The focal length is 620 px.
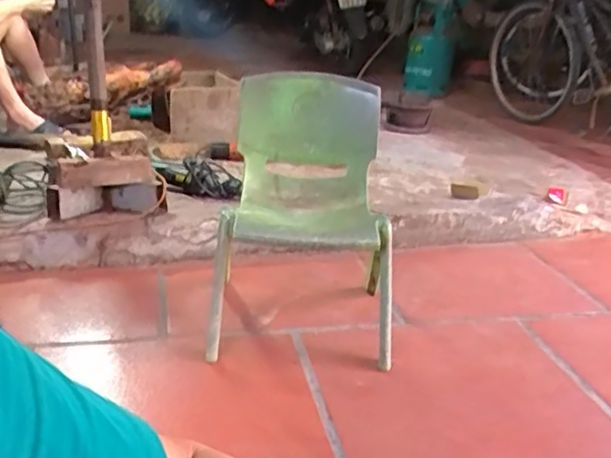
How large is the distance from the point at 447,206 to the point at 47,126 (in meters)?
1.383

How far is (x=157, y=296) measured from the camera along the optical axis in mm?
1391

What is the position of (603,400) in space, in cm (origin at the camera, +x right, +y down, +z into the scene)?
(55.2, 31.8, 115.6)

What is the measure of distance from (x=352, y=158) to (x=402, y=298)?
1.222 feet

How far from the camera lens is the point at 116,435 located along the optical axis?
28.6 cm

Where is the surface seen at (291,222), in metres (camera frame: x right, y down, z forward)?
(-0.026, -0.013, 1.159)

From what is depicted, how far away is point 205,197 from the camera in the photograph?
1.698 meters

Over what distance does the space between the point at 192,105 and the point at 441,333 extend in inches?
45.38

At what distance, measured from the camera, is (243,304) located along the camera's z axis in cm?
136.8

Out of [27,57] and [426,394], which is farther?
[27,57]

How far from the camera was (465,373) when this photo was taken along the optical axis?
1.194 meters

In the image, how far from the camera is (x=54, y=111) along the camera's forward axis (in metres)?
2.176

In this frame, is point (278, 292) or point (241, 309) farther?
point (278, 292)

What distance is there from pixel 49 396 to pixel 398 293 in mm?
1241

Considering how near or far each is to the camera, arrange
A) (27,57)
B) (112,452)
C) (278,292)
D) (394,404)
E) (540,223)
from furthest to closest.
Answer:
(27,57) > (540,223) > (278,292) > (394,404) > (112,452)

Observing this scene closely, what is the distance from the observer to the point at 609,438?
1.029 meters

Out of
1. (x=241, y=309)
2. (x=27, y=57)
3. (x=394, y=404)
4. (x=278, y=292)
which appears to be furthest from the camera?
(x=27, y=57)

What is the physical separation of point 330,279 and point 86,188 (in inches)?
24.75

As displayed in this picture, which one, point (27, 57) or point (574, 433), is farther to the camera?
point (27, 57)

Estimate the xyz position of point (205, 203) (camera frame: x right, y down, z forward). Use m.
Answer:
(-0.268, -0.070, 1.677)

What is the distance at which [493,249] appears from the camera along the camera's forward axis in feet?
6.011

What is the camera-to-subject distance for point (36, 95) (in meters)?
2.194

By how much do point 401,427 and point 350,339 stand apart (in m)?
0.269
